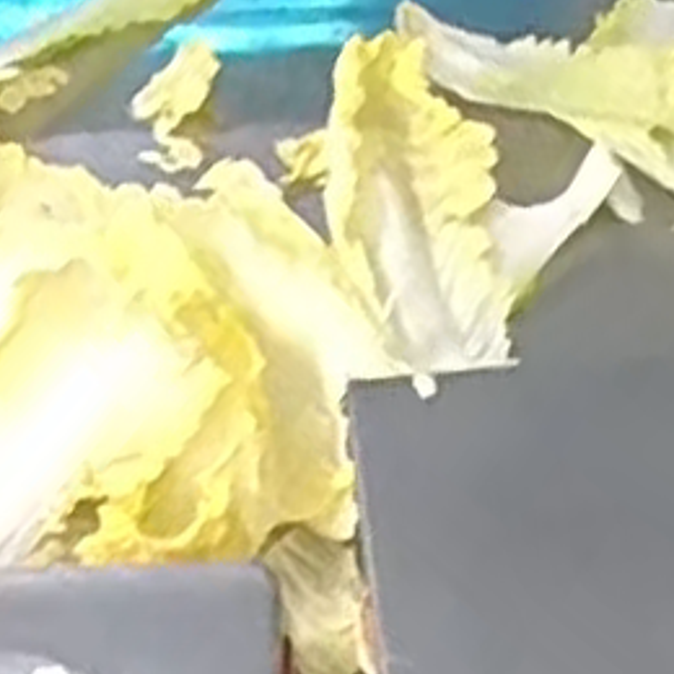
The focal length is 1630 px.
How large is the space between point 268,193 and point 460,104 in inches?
6.65

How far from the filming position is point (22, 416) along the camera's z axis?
2.286ft

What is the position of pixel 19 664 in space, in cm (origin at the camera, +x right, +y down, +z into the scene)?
(-11.2, 11.5, 57.6)

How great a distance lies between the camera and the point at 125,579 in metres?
0.600

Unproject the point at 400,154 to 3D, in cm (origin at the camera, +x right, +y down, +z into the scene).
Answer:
(3.4, -9.9, 87.7)

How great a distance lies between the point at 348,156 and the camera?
0.826 metres

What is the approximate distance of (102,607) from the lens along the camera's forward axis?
1.932ft

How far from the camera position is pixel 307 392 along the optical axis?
768mm

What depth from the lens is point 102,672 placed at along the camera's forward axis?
571 mm

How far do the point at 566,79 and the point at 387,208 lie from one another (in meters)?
0.150

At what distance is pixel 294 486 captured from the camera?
2.448ft

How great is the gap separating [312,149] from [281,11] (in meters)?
0.134

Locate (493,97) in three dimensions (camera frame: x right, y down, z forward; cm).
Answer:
(8.7, -13.3, 90.4)

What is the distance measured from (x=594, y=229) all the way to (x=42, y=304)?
313 mm

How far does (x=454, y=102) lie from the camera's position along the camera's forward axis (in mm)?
905

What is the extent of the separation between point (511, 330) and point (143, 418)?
217 mm

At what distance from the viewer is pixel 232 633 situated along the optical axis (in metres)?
0.583
